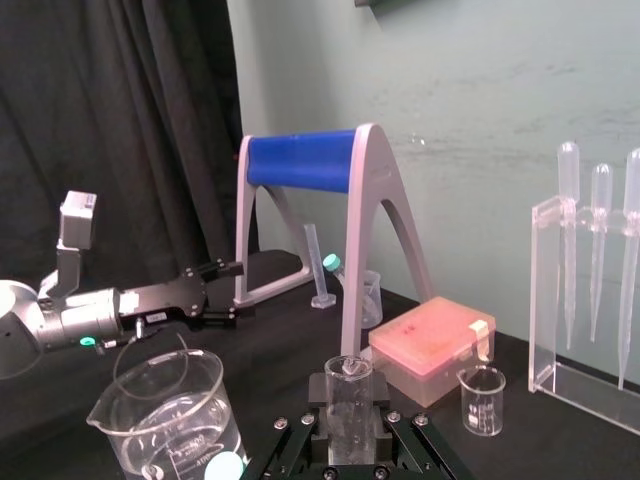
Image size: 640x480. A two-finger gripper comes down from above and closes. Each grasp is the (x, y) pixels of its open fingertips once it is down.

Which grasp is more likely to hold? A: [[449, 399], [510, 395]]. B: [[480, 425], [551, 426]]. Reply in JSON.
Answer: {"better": "A", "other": "slips"}

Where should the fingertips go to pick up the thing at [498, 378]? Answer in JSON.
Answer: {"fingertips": [[446, 399], [518, 406]]}

